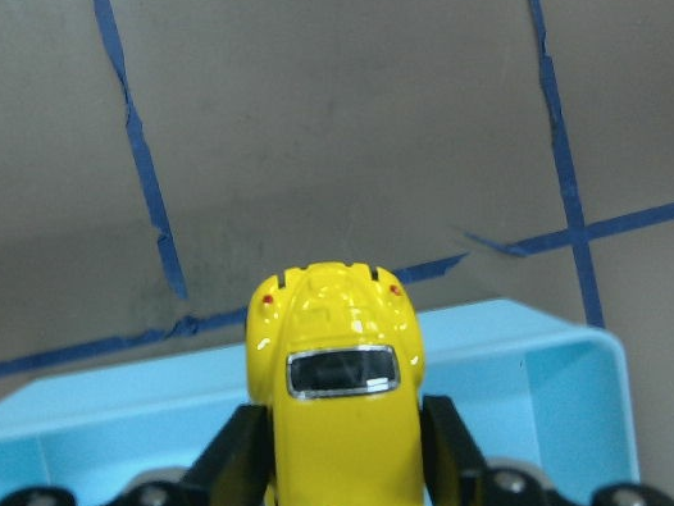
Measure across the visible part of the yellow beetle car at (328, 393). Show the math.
True span ≈ 4.5 cm
Edge pixels: (250, 393), (417, 393)
Span in the image = 417 - 250 = 167 px
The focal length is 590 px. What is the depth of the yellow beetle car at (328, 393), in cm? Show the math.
Depth = focal length × true span / span in the image = 590 × 4.5 / 167 = 15.9 cm
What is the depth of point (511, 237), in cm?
34.7
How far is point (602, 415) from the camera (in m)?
0.284
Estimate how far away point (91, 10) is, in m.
0.342
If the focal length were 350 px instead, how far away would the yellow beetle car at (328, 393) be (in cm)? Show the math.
Depth = focal length × true span / span in the image = 350 × 4.5 / 167 = 9.4 cm
